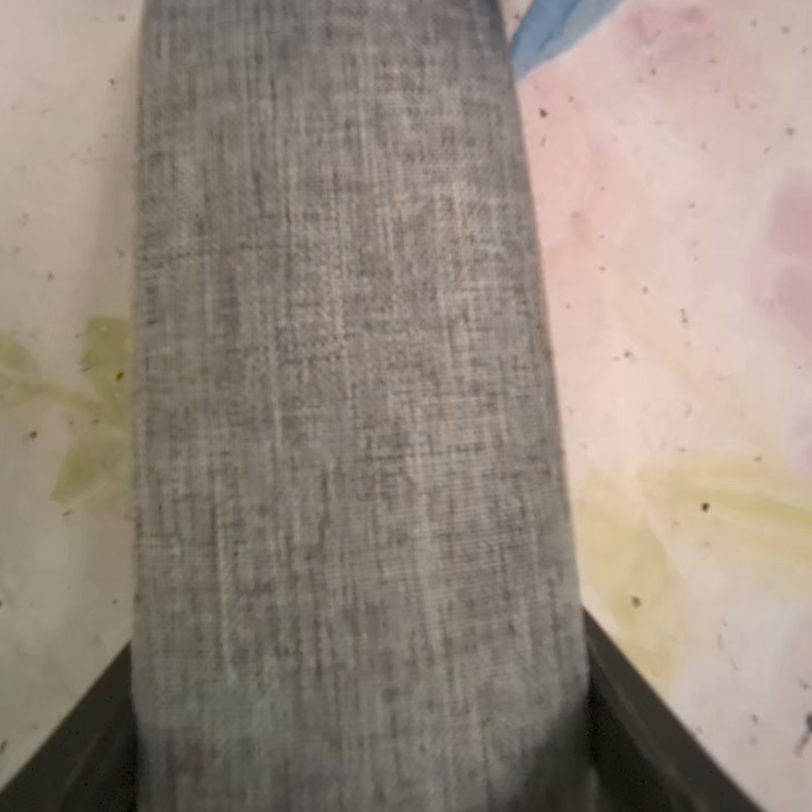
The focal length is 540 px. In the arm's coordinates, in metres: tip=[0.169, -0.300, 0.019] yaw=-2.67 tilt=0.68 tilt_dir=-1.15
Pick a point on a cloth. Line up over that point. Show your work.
Cloth: at (359, 648)
Spot straight below the gripper: (370, 637)
Gap right in the picture ≈ -0.003 m
Gap up in the picture ≈ 0.009 m (measured parallel to the ground, though from here the point appears below the landing spot)
Picture right, in the arm's axes = (cos(yaw), sin(yaw)) = (cos(-2.67), sin(-2.67)) = (-0.891, -0.454)
Picture up, in the arm's axes = (-sin(yaw), cos(yaw)) = (0.454, -0.891)
Move = gap right × picture right + gap up × picture up = -0.003 × (-0.891, -0.454) + 0.009 × (0.454, -0.891) = (0.007, -0.007) m
New position = tip + move = (0.169, -0.300) + (0.007, -0.007) = (0.176, -0.307) m
Length of the move = √(0.007² + (-0.007)²) = 0.010 m
Lined up before the move (within 0.02 m)? 0.010 < 0.02, so yes
